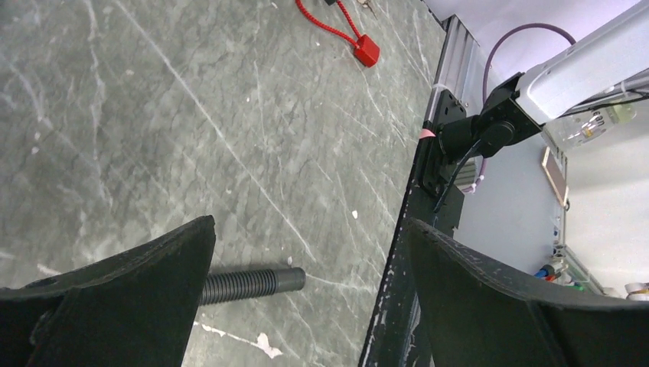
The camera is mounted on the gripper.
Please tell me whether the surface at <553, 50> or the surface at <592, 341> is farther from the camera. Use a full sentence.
Seen from the camera, of the surface at <553, 50> and the surface at <592, 341> the further one is the surface at <553, 50>.
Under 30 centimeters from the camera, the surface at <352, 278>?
no
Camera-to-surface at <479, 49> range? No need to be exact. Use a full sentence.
In camera coordinates, the surface at <479, 49> has a depth of 69 centimeters.
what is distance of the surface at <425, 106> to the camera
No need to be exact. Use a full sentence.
Relative to the camera, the surface at <425, 106> sits at a depth of 54 centimeters.
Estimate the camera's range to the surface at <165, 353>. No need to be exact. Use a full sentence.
The camera is separated from the surface at <165, 353> by 10 centimeters.
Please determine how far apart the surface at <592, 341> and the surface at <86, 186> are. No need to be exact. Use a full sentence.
The vector from the surface at <592, 341> to the surface at <86, 186> has a length of 30 centimeters.
